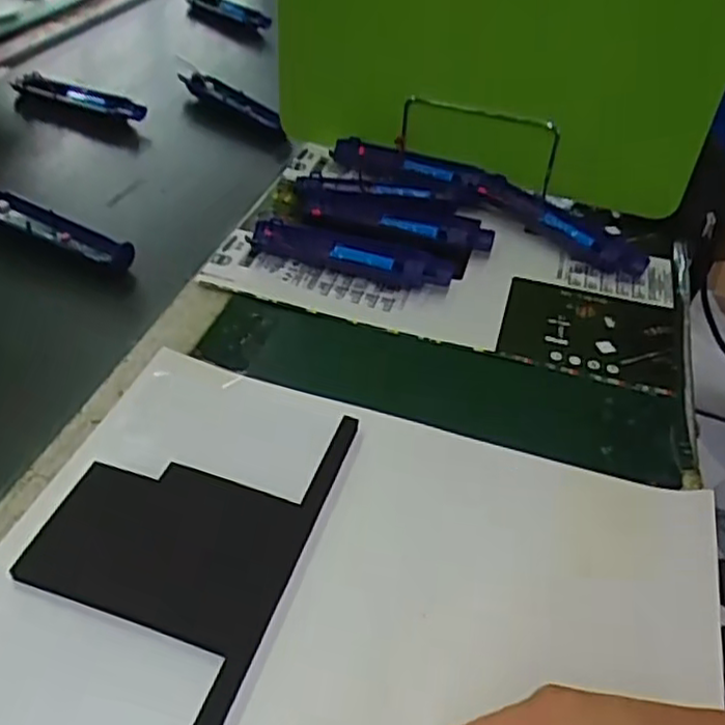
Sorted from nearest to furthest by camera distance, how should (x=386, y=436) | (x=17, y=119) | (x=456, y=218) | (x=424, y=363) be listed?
(x=386, y=436) < (x=424, y=363) < (x=456, y=218) < (x=17, y=119)

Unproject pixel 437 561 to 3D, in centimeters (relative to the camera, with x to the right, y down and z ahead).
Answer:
(4.5, 12.0, 43.5)

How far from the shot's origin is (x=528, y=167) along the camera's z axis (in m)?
0.81

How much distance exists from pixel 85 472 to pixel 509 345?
31.2 centimetres

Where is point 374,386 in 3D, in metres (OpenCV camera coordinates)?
(0.008, 0.016, 0.487)

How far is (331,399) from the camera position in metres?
0.48

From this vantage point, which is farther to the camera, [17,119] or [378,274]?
[17,119]

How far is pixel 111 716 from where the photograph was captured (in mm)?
332

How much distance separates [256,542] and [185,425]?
0.09 metres

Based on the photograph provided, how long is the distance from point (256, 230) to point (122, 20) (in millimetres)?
821

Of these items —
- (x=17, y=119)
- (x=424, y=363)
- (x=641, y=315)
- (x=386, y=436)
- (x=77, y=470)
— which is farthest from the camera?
(x=17, y=119)

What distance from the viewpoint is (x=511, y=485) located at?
453mm

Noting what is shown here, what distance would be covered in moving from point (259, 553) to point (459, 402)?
0.16m

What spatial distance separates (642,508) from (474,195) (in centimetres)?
34.4

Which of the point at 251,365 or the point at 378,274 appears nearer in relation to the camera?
the point at 251,365

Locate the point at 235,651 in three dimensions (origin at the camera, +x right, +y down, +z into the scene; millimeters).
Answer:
(-81, 184, 461)

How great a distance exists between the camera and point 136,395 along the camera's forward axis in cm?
46.9

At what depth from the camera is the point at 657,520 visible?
43.4cm

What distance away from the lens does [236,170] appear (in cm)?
80.7

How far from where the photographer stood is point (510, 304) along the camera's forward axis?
59.2cm

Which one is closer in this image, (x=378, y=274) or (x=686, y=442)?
(x=686, y=442)

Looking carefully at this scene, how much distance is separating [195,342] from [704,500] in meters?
0.35

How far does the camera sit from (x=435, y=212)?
0.68 m
